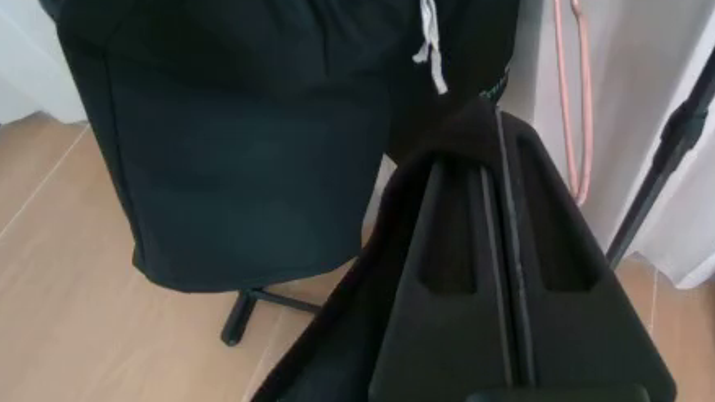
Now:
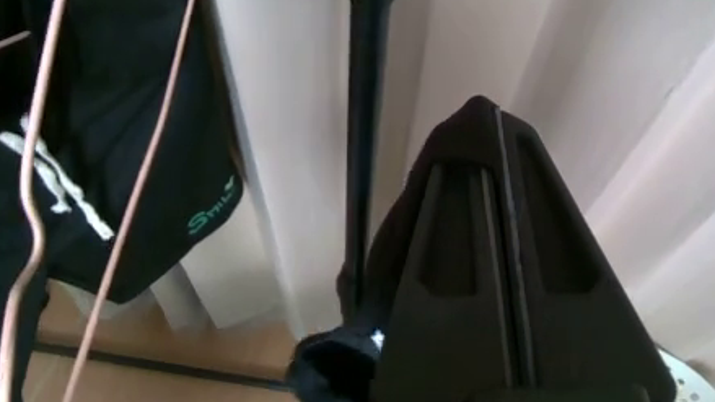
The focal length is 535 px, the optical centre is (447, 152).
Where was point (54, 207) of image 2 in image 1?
[415, 56]
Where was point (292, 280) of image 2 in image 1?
hidden
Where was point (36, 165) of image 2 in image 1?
[424, 6]
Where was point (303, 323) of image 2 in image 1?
hidden
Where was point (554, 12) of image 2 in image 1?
out of view
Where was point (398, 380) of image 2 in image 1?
on the gripper
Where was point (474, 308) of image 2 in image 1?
on the gripper
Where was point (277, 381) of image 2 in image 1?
hidden
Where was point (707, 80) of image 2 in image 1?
out of view
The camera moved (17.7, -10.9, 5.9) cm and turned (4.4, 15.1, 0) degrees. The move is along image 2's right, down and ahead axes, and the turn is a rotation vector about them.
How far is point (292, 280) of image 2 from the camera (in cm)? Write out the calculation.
Same point in image 1: hidden, so can't triangulate
Depth ≈ 95.2 cm
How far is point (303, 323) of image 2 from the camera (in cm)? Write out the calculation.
Same point in image 1: hidden, so can't triangulate
Depth ≈ 110.9 cm
